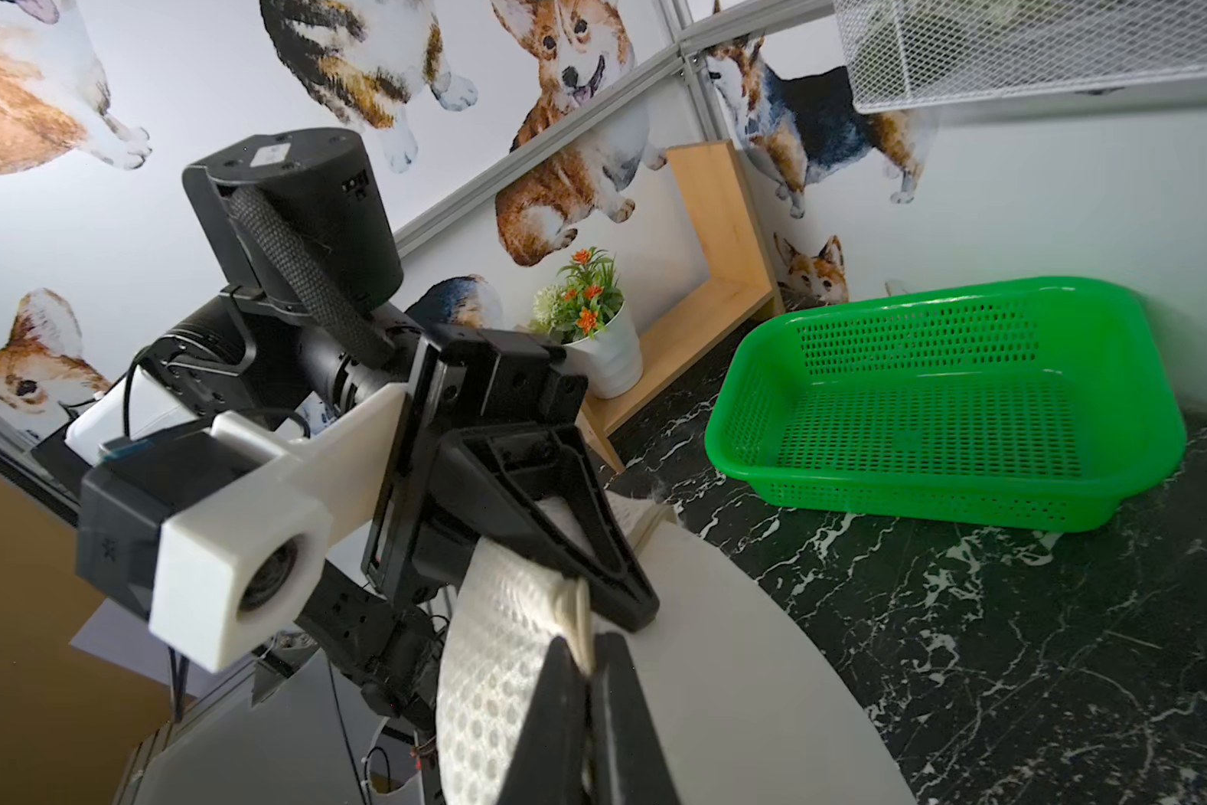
Check whether the width of the green basket is under 30 cm. True or false?

True.

